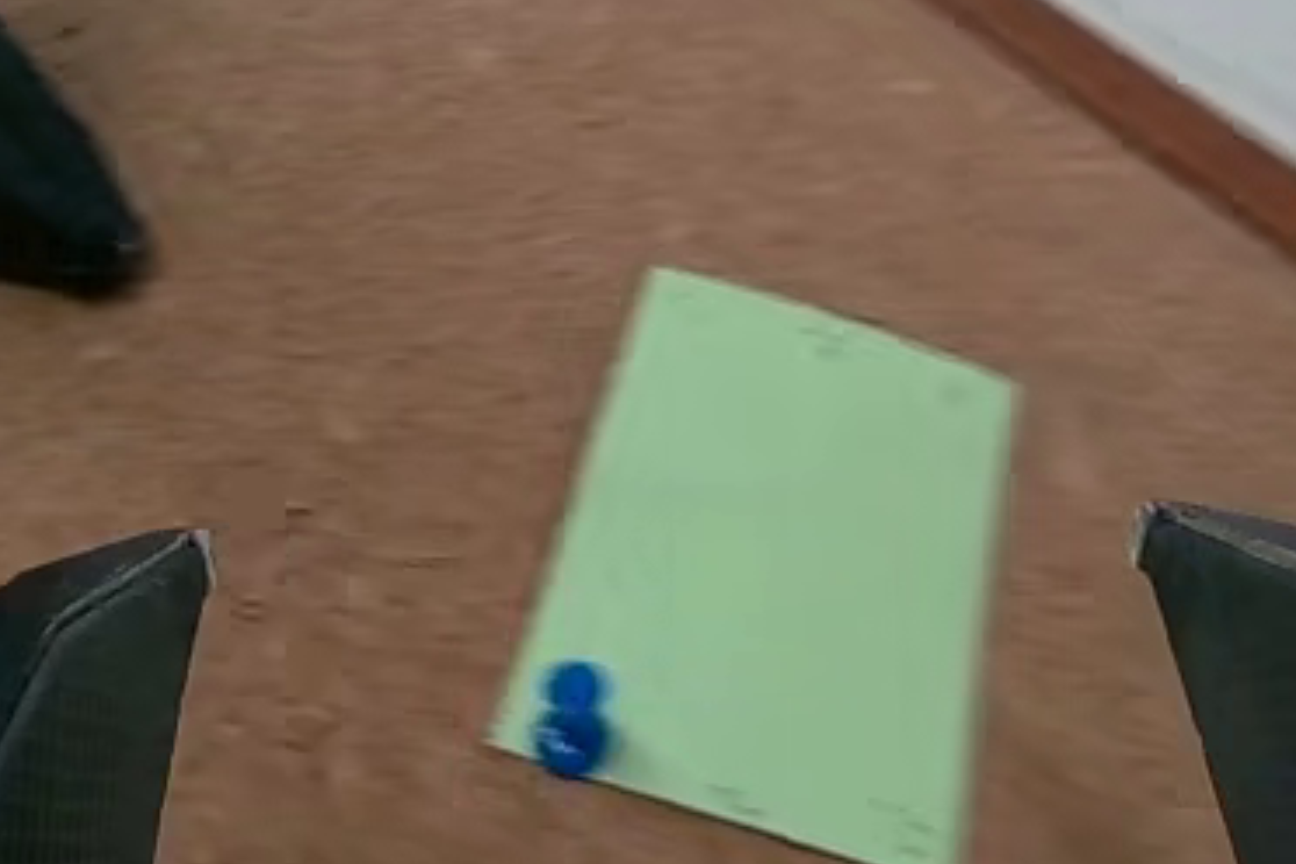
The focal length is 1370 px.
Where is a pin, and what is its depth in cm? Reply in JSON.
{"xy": [569, 722], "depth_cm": 14.3}
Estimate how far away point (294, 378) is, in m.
0.18
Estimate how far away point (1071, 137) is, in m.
0.22
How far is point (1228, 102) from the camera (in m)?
0.24
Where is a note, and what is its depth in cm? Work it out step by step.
Location: (810, 559)
Edge pixels: (568, 505), (985, 631)
Size in pixels = sqrt((985 - 568)^2 + (631 - 505)^2) = 436 px
Actual size: about 5.1 cm
Depth = focal length * actual size / size in pixels = 1370 * 5.1 / 436 = 16.0 cm
